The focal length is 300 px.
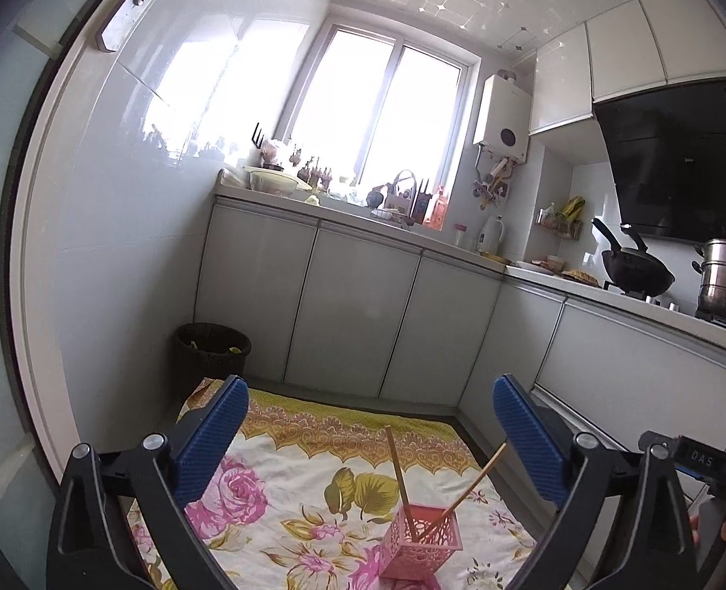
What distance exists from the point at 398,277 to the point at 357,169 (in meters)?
0.874

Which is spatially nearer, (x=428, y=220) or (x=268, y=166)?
(x=268, y=166)

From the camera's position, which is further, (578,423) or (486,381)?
(486,381)

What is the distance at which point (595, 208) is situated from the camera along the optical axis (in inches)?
49.37

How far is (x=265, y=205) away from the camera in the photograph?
0.997 metres

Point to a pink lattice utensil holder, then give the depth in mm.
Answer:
(421,541), 271 mm

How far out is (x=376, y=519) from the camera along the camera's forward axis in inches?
14.68

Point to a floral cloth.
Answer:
(284, 468)

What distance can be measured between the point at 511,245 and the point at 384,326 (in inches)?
38.15

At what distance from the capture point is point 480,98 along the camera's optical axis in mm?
1548

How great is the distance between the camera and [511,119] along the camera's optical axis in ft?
4.740

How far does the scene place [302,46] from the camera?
1282mm

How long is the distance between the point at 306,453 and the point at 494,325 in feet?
3.290

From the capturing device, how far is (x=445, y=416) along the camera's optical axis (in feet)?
4.339

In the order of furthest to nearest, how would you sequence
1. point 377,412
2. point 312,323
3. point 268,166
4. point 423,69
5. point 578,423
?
1. point 423,69
2. point 268,166
3. point 377,412
4. point 312,323
5. point 578,423

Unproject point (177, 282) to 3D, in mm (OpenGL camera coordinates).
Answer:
(-580, 40, -812)

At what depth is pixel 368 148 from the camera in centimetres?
165.5

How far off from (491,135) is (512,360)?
4.205 feet

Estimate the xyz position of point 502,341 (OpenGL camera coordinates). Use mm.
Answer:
(573, -191, -1141)
